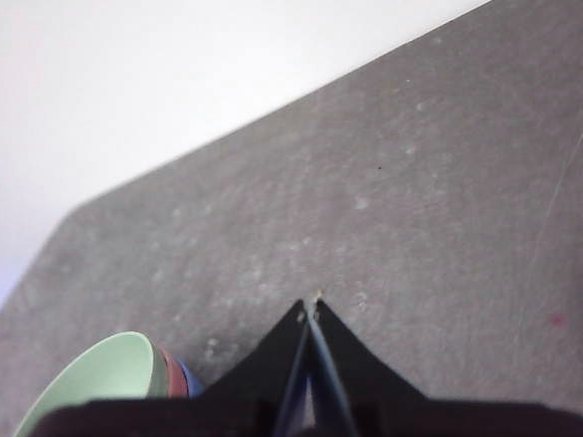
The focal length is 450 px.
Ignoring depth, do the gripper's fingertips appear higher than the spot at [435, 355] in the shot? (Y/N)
Y.
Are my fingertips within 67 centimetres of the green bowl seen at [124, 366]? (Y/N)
Y.
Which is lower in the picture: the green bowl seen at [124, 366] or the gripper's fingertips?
The green bowl seen at [124, 366].
